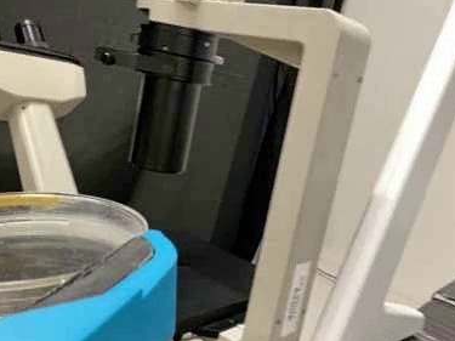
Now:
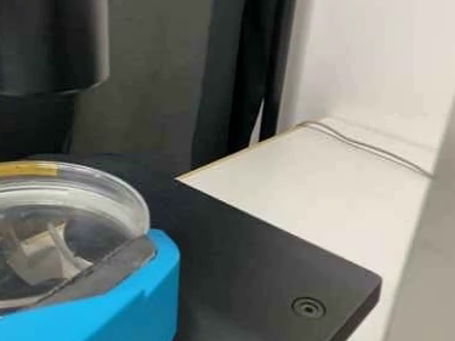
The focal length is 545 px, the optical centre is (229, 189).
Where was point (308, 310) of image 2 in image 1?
hidden
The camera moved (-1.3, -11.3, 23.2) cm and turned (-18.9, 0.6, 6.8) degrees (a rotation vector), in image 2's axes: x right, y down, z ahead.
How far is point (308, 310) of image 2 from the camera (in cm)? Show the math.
In image 1: hidden, so can't triangulate
Estimated depth ≈ 19.8 cm
